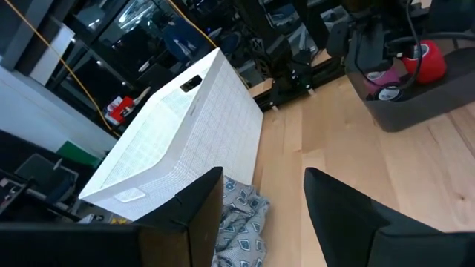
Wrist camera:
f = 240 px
Right now, the cloth located at (240, 251) is 290 mm from the gripper tips.
To reach the red roll located at (433, 70), the hand has to go right.
In the gripper's forward direction, the gap from the tips to the red roll located at (433, 70) measures 299 mm.
